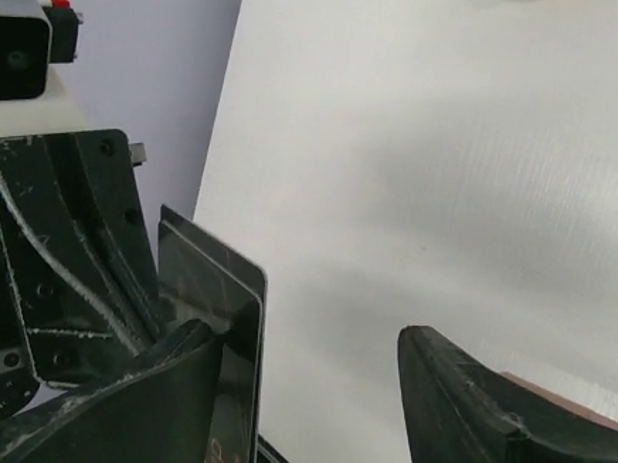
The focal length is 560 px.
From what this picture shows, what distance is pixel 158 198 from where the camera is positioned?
2.355ft

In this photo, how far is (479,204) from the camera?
35.3cm

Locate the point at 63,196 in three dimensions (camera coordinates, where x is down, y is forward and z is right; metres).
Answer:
(-0.014, 0.221, -0.097)

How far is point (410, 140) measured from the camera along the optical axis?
41.0cm

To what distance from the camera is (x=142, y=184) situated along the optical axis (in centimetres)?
70.4

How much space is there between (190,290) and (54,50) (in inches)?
5.36

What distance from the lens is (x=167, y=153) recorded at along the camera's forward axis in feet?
2.35

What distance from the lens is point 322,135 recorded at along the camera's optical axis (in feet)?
1.62

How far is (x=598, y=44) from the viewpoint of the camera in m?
0.31

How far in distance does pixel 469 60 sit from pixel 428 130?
0.05 meters

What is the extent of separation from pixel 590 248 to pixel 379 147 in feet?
0.61

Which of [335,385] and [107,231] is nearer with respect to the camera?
[107,231]

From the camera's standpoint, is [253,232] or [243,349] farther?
[253,232]

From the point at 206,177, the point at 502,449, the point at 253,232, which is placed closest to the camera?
the point at 502,449

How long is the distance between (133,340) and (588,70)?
0.28 meters

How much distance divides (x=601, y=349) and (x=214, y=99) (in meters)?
0.58

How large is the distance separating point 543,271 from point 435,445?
0.780 ft

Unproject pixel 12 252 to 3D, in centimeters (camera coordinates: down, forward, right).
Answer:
(0.8, 21.5, -11.5)

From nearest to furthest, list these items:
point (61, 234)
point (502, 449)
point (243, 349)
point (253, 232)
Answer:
point (502, 449) → point (243, 349) → point (61, 234) → point (253, 232)

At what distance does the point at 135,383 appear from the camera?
0.310 feet

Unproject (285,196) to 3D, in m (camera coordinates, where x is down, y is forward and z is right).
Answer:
(-0.033, 0.525, -0.022)

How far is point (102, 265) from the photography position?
0.21 m
